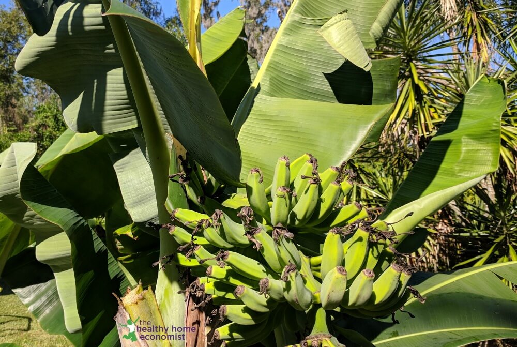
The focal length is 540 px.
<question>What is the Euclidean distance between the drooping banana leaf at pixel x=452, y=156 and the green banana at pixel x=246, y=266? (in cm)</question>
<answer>63 cm</answer>
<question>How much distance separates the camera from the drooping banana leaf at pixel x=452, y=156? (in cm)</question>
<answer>Maybe 131 cm.</answer>
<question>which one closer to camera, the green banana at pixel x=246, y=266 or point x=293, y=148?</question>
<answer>Pretty sure it's the green banana at pixel x=246, y=266.</answer>
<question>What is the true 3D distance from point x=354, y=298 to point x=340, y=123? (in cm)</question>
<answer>I get 41 cm.</answer>
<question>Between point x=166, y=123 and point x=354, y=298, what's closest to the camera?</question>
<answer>Point x=354, y=298, I think.</answer>
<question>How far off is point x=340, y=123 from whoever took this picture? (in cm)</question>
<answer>118 cm from the camera.</answer>
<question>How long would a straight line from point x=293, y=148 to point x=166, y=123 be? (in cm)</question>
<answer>The distance is about 28 cm.</answer>
